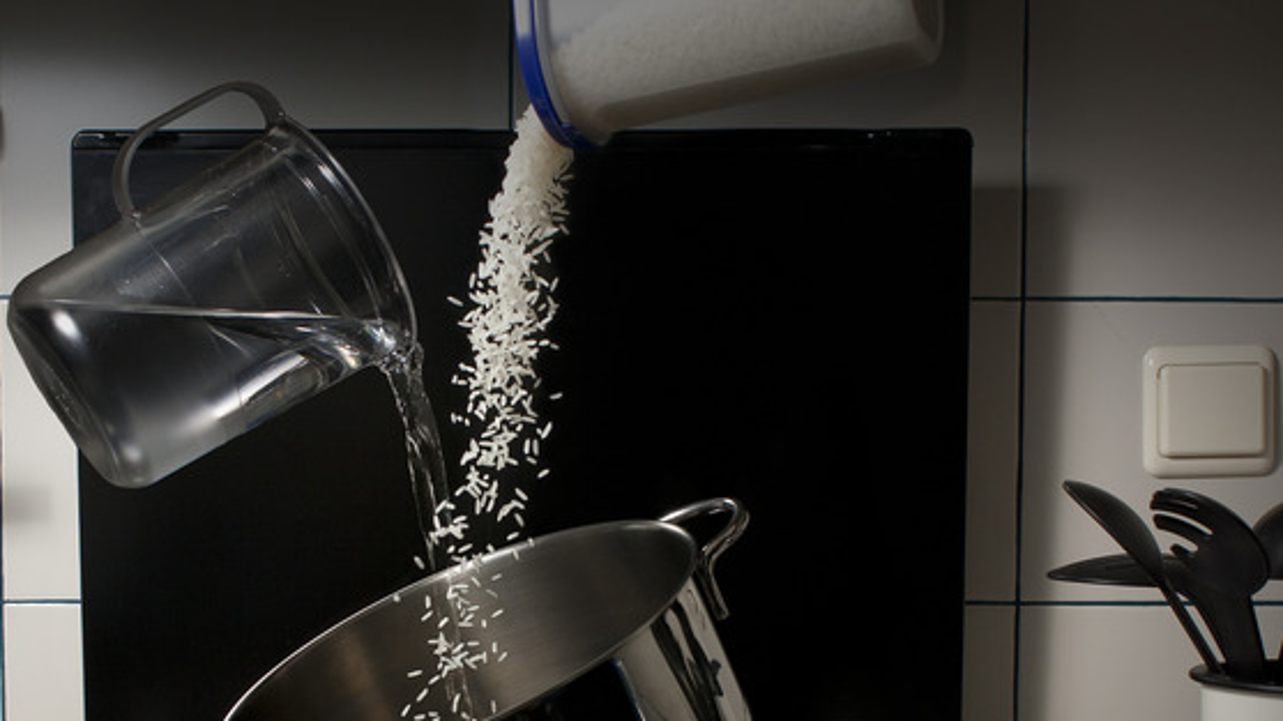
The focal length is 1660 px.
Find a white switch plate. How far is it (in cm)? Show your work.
Location: (1210, 411)
Opposite edges: (1141, 415), (1277, 406)
Apparent size = √((1277 - 1141)² + (415 - 406)²) = 136 px
Physical size ≈ 8.2 cm
Distance = focal length × physical size / apparent size = 1660 × 8.2 / 136 = 100.1 cm
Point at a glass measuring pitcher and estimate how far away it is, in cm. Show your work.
Location: (210, 302)
Opposite edges: (54, 404), (362, 201)
Apparent size = √((362 - 54)² + (404 - 201)²) = 369 px
Physical size ≈ 17.2 cm
Distance = focal length × physical size / apparent size = 1660 × 17.2 / 369 = 77.4 cm
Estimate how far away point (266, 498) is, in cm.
98.5
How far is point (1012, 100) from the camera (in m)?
1.003
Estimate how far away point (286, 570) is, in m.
0.988
